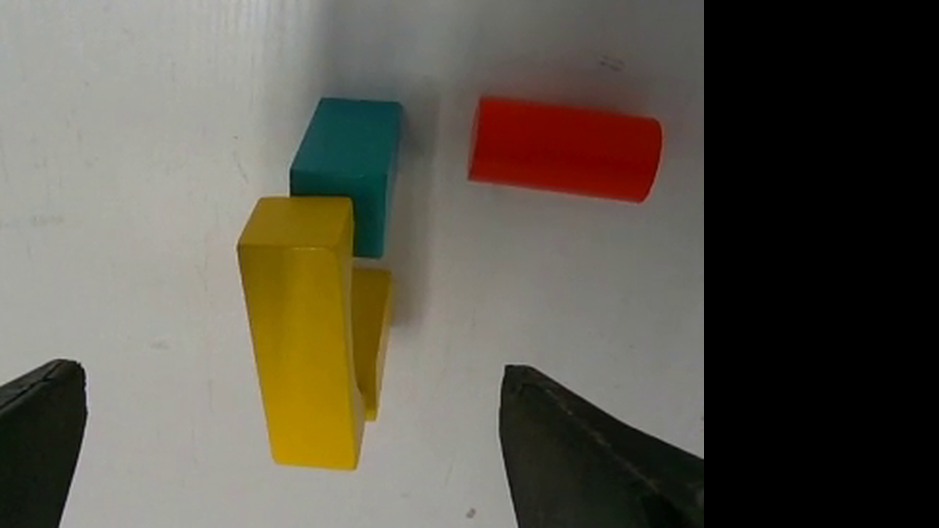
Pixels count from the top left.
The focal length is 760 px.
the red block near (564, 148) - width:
25 millimetres
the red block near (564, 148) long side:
51 millimetres
